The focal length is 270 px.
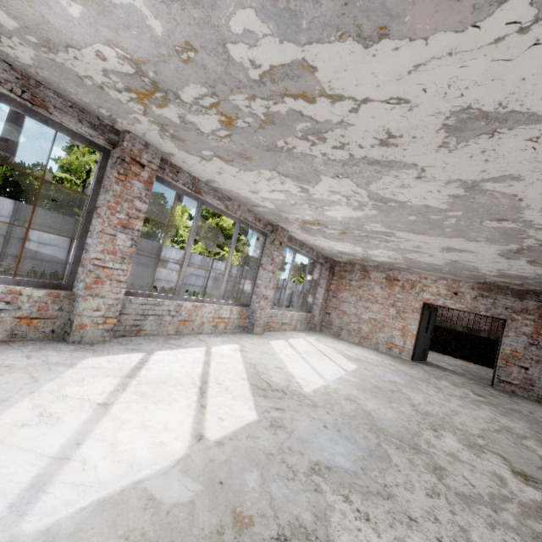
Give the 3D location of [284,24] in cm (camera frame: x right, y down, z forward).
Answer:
(9, -164, 181)

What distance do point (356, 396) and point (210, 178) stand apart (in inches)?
187

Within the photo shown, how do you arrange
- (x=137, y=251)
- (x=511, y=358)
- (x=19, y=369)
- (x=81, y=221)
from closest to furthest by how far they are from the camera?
1. (x=19, y=369)
2. (x=81, y=221)
3. (x=511, y=358)
4. (x=137, y=251)

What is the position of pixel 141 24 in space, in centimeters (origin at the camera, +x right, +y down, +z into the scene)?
(-99, -189, 208)

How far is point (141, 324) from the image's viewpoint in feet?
16.2

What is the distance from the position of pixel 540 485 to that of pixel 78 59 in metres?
6.77

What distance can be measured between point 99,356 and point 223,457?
94.6 inches

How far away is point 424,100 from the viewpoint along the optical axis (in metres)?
2.14

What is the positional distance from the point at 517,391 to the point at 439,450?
747 cm

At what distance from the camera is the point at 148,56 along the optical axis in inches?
94.4

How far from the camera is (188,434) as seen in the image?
247 cm

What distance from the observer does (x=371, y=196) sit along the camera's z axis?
4.21 metres

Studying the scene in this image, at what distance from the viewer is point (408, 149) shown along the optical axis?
9.25 ft

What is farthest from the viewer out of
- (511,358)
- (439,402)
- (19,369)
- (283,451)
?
(511,358)

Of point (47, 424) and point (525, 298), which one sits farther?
point (525, 298)

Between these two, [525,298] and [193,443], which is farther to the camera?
[525,298]

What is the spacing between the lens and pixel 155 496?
5.73 ft

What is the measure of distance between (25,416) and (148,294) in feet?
9.82

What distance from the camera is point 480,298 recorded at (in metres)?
9.14

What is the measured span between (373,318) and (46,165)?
2200 cm

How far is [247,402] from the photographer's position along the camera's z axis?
3385mm

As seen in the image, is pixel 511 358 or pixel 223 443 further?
pixel 511 358

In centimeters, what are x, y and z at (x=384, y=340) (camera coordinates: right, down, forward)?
(439, 266, 1045)
